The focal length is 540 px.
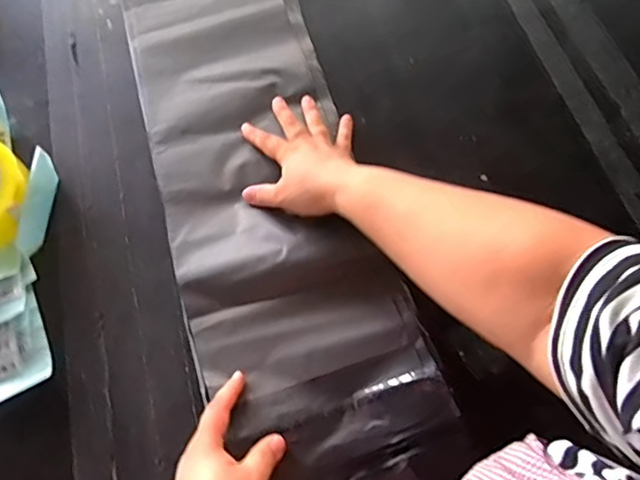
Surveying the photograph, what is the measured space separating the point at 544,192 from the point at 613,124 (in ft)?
0.415

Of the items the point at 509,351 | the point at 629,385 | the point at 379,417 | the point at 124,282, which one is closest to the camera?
the point at 629,385

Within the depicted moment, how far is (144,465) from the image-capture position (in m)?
0.494

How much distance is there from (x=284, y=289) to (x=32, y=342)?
261 millimetres

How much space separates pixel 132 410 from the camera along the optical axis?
510 mm

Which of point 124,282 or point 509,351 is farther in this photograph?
point 124,282

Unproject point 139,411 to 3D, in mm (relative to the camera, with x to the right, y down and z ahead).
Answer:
(-176, 165, 511)

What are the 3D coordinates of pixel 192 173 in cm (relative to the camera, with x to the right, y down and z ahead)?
(-14.4, -7.5, 58.8)

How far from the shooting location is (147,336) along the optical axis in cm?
53.8

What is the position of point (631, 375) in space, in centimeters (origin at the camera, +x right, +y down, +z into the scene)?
(15.8, 6.9, 29.9)

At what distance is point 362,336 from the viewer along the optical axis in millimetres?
528

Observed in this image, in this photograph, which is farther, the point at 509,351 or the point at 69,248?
the point at 69,248

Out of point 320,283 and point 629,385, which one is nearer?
point 629,385

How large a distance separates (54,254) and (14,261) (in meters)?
0.040

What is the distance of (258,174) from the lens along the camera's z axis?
23.10 inches

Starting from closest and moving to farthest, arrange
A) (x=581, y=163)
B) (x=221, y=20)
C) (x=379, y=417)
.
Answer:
(x=379, y=417)
(x=581, y=163)
(x=221, y=20)

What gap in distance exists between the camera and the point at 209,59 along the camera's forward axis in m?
0.663

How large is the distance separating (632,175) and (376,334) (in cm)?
33.6

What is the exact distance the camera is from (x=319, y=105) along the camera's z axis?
0.642m

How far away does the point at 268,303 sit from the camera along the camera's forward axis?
53.4cm

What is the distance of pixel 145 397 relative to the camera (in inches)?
20.34

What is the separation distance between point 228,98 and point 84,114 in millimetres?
183

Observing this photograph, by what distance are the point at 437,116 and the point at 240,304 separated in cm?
32.9
